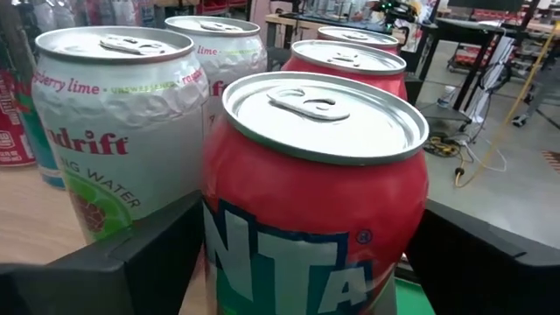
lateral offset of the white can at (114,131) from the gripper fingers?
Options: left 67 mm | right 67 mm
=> left 67 mm
